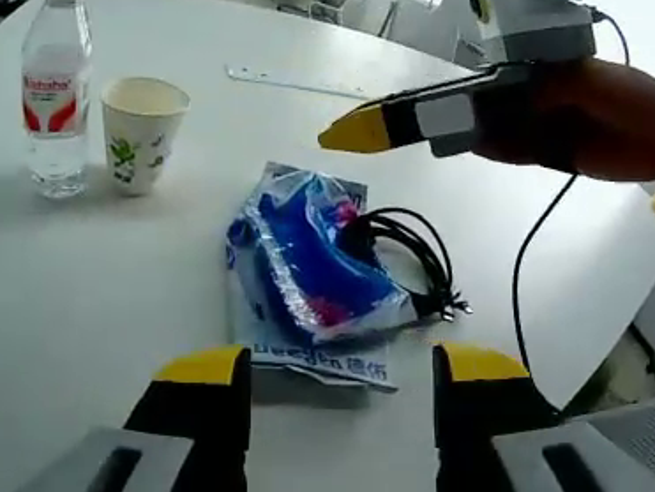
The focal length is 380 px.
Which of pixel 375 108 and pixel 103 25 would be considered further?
pixel 103 25

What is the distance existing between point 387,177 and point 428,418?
298mm

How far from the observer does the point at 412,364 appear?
26.7 centimetres

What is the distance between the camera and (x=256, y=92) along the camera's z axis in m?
0.49

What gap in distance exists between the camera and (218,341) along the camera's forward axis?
0.23 m

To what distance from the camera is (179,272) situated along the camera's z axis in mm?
250

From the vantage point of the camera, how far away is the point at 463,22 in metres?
2.61

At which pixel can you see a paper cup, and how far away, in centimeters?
(142, 133), 23.6 centimeters

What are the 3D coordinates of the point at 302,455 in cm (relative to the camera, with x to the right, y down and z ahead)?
(-1.5, 12.4, 19.3)

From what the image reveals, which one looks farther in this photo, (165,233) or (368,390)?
(165,233)

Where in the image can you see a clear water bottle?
(55, 83)

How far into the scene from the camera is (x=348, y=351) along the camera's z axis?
0.24 meters

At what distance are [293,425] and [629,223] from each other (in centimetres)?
102.8

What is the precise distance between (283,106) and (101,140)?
262 millimetres

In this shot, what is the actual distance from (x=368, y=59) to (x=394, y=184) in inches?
22.76

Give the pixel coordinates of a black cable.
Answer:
(417, 251)

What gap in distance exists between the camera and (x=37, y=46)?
15.4 cm

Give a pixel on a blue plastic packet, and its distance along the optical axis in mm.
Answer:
(306, 268), 260 mm

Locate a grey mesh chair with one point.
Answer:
(650, 454)

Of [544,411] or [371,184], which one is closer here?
[544,411]

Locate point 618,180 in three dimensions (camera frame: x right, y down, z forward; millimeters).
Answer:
(181, -33, 177)

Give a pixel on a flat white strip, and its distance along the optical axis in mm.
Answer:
(297, 83), 567 mm

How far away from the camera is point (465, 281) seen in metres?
0.36
